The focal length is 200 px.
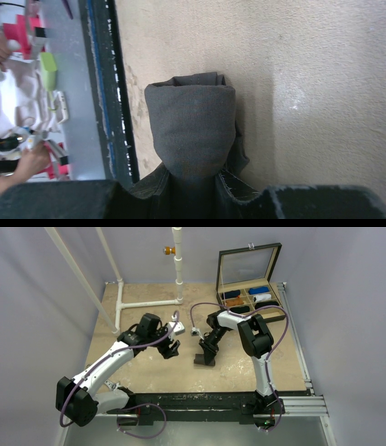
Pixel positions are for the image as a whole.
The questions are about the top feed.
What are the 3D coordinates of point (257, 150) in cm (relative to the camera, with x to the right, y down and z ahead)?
(3.9, 2.5, 12.7)

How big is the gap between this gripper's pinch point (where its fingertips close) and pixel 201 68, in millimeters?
70

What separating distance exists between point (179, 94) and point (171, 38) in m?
0.091

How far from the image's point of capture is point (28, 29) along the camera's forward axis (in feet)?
2.332

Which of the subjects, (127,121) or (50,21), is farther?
(50,21)

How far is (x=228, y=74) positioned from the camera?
0.134m

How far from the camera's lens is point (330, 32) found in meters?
0.088

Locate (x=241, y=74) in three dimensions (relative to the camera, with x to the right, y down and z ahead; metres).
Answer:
(0.029, -0.024, 0.127)

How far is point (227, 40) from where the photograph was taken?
5.12 inches

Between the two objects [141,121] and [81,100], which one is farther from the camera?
[81,100]

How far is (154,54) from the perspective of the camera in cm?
19.8

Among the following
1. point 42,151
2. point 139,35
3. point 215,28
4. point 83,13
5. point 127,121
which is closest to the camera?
point 215,28

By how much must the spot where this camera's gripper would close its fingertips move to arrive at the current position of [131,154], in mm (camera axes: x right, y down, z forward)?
(-91, 26, 139)

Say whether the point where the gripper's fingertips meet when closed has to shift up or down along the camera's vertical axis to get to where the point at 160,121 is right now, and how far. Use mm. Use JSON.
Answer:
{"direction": "up", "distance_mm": 31}

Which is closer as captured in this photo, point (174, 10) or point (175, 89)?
point (175, 89)

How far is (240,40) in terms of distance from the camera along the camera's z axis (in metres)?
0.123

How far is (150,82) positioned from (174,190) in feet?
0.448

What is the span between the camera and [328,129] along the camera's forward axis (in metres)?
0.095

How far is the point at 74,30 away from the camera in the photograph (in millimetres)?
367

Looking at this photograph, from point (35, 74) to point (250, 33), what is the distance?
1.095m

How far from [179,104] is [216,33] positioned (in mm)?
64

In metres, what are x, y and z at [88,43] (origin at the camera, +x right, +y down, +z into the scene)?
(-0.178, -0.112, 0.321)

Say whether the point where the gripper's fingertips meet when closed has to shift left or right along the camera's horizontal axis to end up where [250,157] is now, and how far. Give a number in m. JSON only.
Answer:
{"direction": "right", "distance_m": 0.039}

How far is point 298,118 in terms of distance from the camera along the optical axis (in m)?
0.105

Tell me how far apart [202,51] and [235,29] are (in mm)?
32

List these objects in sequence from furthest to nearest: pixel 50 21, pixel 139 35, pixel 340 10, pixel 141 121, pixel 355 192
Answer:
pixel 50 21
pixel 141 121
pixel 139 35
pixel 340 10
pixel 355 192

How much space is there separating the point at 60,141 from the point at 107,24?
88.8 centimetres
